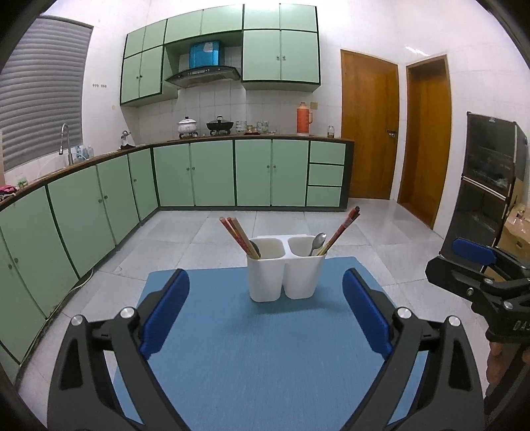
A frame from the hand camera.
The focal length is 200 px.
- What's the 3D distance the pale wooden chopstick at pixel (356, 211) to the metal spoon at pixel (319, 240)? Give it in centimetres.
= 11
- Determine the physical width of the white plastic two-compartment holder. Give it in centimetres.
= 14
